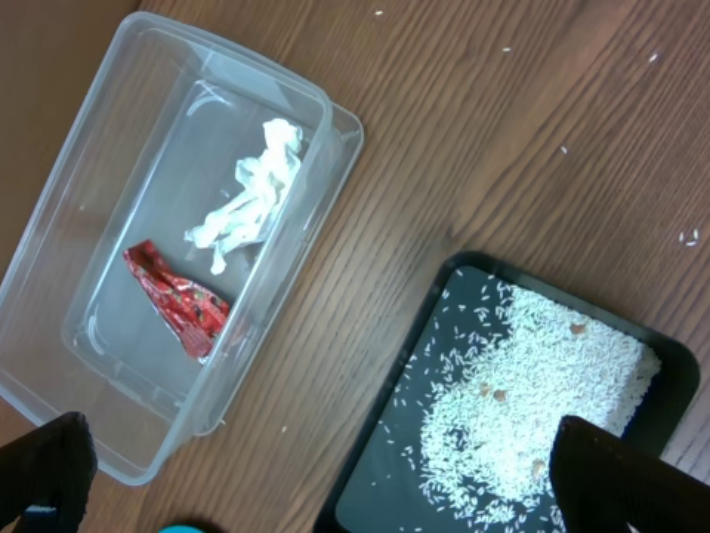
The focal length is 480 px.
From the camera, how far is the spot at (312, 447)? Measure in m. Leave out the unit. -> 0.424
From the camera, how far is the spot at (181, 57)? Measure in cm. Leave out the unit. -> 40.4
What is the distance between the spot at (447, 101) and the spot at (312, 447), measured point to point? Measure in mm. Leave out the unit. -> 323
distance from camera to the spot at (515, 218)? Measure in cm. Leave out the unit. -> 40.3
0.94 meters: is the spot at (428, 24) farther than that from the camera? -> No.
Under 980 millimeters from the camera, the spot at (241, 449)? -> Yes.
